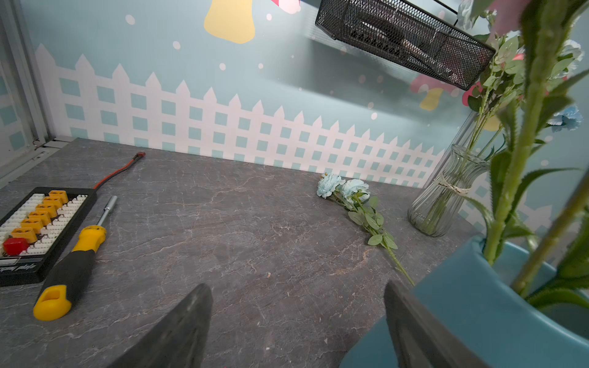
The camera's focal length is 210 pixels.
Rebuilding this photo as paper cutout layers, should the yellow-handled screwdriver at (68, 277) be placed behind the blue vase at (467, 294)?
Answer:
yes
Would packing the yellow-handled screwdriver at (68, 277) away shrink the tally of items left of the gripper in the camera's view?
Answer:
yes
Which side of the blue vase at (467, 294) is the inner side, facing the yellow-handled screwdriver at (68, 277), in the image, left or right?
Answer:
left
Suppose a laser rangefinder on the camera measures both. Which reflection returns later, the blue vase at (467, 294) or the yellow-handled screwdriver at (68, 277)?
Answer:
the yellow-handled screwdriver
